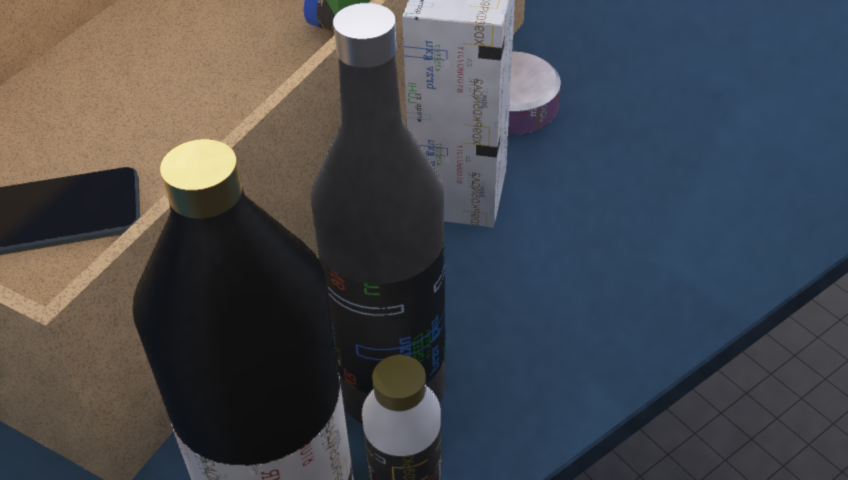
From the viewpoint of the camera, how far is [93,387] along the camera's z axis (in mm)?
582

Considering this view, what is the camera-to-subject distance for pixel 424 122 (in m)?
0.740

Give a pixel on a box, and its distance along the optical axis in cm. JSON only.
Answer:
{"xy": [461, 98], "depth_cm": 71.7}

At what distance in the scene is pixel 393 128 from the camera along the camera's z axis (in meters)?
0.520

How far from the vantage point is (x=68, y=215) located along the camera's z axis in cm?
81.0

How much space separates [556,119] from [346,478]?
451mm

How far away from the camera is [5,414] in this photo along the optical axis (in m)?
0.671

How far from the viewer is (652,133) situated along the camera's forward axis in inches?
34.75

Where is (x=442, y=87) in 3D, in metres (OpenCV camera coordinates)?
(0.013, -0.109, 0.713)

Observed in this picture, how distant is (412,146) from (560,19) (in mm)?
521

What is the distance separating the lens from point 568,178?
0.845m

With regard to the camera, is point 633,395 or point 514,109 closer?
point 633,395

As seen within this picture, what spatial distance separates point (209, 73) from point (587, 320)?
44.7 centimetres

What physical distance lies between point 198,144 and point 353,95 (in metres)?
0.114

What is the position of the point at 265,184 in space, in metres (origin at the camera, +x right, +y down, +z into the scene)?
(-0.107, -0.037, 0.673)

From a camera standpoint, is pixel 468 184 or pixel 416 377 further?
pixel 468 184

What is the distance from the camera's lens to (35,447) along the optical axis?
67.2 cm
